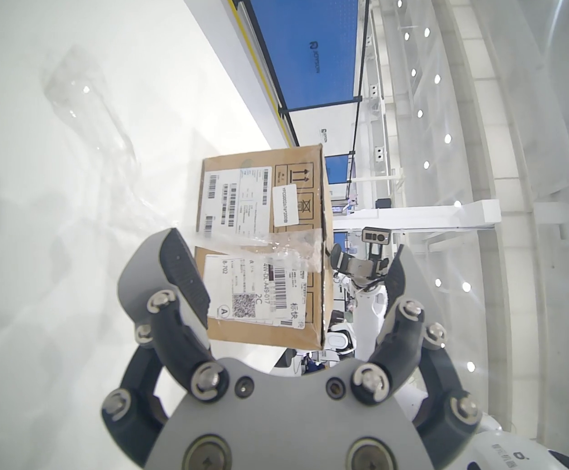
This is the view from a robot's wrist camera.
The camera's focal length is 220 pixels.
Report the depth value at point (398, 441). (in centimetres)
Answer:
About 4.7cm
Pick the nearer of point (451, 217) and the box @ (266, 249).
Answer:
The box @ (266, 249)
From where this photo was taken, how far away is point (499, 211) (centimetres)?
Answer:
About 405.5cm
Checking: how far is point (397, 71) from my camera right now (centimetres)?
Answer:
About 592.3cm
